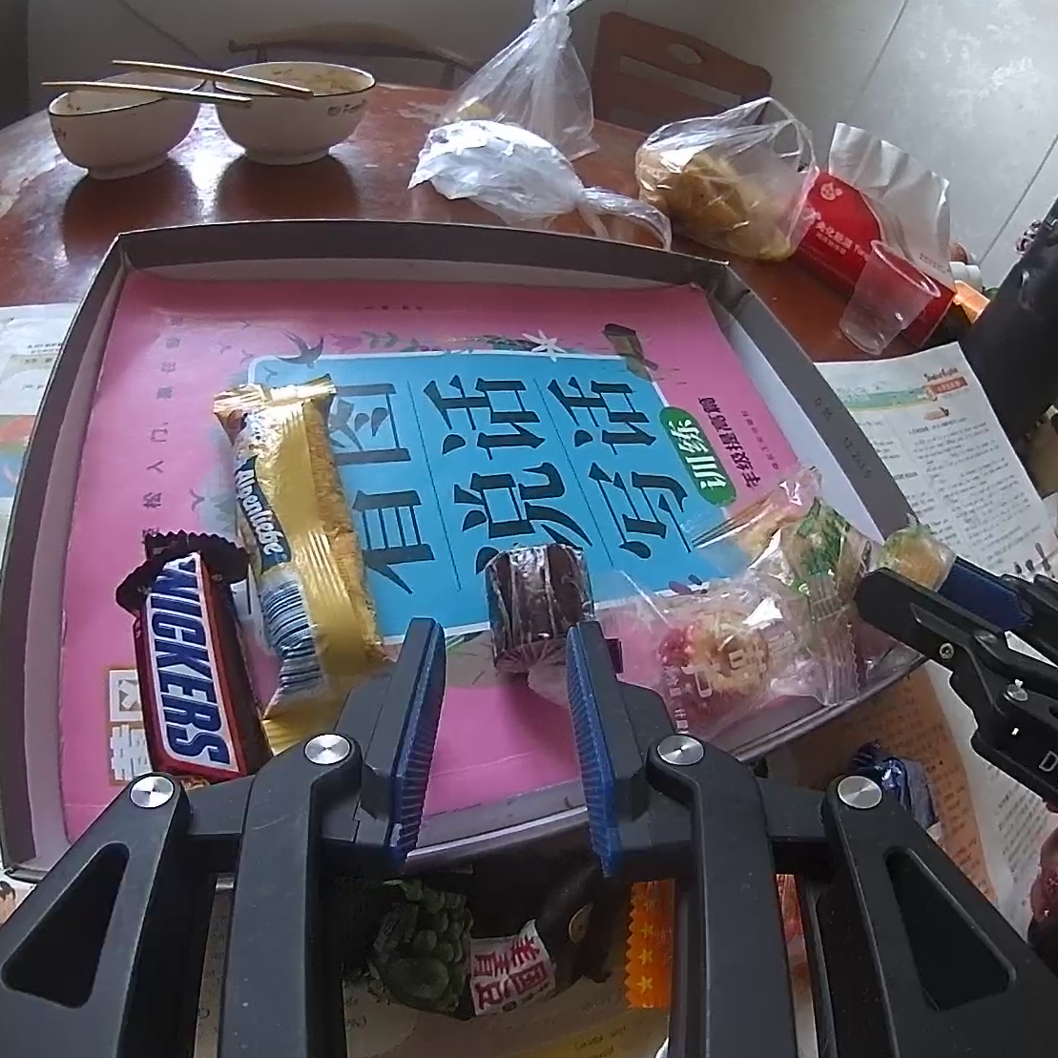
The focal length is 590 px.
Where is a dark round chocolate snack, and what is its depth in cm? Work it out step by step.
Position in the image: (538, 607)
Opposite edges: (532, 547), (546, 663)
Apparent size = sqrt((546 - 532)^2 + (663 - 547)^2) = 117 px
True size: about 3.0 cm
Depth = focal length * true size / apparent size = 590 * 3.0 / 117 = 15.1 cm
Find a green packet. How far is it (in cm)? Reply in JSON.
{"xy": [428, 950], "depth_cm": 8.5}
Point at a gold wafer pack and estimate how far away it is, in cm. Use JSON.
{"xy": [300, 530], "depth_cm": 14.0}
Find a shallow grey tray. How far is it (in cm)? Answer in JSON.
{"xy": [47, 425], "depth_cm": 13.1}
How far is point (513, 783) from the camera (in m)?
0.137
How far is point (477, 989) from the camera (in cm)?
8.8
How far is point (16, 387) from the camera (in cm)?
17.3
